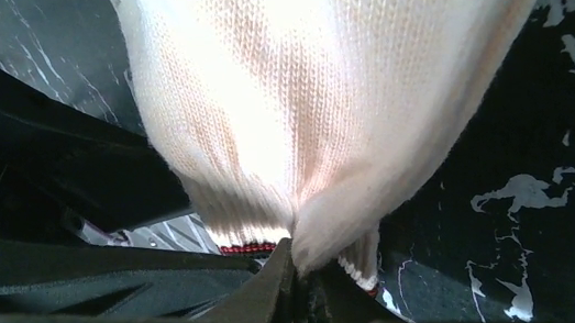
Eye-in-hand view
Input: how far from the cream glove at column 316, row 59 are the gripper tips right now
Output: I estimate 2.9in.
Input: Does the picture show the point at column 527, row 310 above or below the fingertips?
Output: The point at column 527, row 310 appears below the fingertips in the picture.
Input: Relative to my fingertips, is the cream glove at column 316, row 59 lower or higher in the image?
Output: In the image, the cream glove at column 316, row 59 appears higher than the fingertips.
